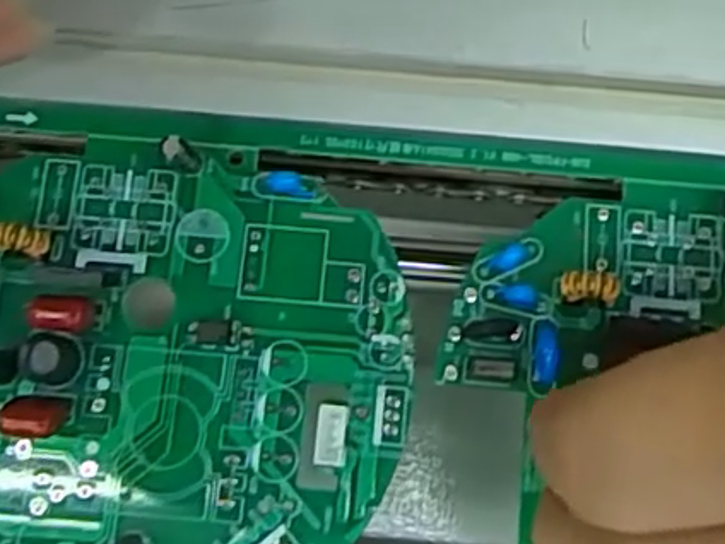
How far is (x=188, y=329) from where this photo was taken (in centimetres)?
18.1

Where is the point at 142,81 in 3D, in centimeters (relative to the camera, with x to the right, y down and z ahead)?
(-4.1, -3.5, 17.6)

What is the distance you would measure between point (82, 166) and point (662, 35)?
0.115 meters

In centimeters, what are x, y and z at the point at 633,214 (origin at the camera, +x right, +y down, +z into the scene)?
(5.3, -1.1, 18.6)

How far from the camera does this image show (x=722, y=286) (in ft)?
0.600

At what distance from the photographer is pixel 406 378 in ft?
0.591

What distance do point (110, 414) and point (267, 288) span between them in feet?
0.120

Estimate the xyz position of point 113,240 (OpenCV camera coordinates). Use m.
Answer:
(-0.048, -0.006, 0.184)

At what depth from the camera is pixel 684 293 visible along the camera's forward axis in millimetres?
183

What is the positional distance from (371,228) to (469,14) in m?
0.045

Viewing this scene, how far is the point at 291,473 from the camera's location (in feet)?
0.582

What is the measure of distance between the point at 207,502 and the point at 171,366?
0.025 meters

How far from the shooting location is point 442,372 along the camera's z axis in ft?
0.595

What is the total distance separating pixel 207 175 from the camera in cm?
18.7

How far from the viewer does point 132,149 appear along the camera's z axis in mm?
187

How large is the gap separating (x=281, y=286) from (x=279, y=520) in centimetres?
4.2

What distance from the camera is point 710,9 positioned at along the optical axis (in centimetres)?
18.0
